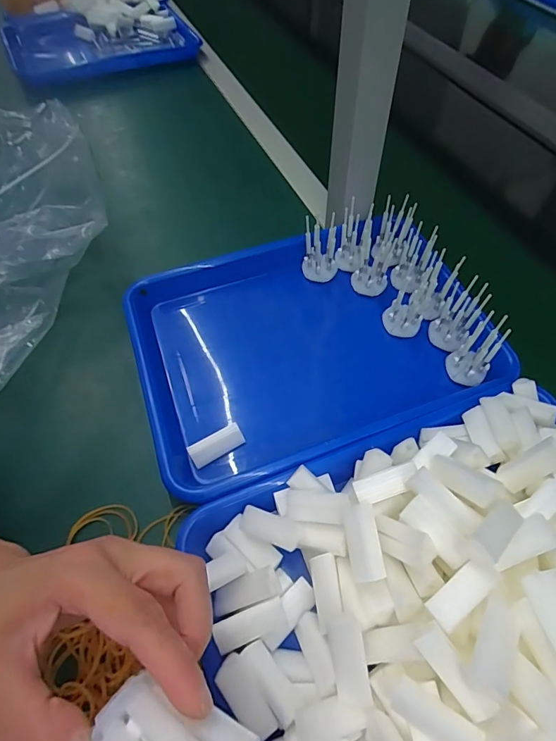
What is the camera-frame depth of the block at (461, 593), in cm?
23.7
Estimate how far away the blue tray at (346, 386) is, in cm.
41.9
